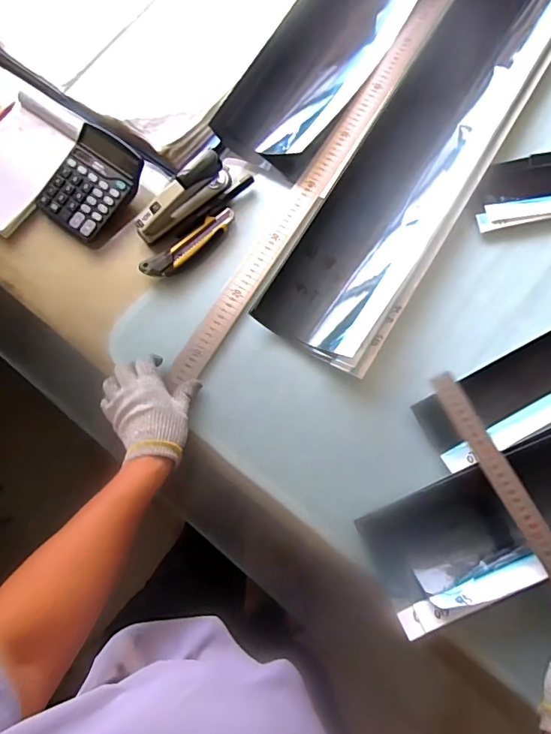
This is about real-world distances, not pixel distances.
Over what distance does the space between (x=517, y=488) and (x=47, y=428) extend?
1300 millimetres

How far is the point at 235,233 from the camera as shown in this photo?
0.653 meters

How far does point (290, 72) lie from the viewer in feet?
2.223

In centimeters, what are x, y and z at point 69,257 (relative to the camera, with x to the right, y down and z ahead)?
(-29.7, -15.8, 65.1)

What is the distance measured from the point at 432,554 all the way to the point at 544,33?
0.764 meters

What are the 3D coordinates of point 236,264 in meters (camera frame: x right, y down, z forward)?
(-0.054, -0.143, 0.630)

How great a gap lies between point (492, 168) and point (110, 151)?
53.8 cm

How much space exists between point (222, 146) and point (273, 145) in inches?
3.02

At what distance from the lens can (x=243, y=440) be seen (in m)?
0.565

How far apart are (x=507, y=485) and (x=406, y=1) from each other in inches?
29.08

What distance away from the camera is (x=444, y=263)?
616 mm

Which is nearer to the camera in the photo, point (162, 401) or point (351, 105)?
point (162, 401)

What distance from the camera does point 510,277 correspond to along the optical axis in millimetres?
626

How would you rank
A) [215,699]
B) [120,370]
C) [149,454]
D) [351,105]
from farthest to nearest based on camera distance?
1. [351,105]
2. [120,370]
3. [149,454]
4. [215,699]

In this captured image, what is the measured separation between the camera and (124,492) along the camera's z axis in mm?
458

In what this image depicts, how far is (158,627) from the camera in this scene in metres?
0.493

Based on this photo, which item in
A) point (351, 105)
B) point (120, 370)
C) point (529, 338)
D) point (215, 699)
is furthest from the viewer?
point (351, 105)

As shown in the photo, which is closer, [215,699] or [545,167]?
[215,699]

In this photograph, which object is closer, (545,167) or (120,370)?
(120,370)

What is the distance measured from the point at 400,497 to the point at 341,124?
0.540 m

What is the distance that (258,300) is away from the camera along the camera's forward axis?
0.600 meters

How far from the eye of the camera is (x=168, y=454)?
0.502 metres

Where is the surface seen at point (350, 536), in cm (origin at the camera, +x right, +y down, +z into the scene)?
(8.9, 20.0, 53.4)
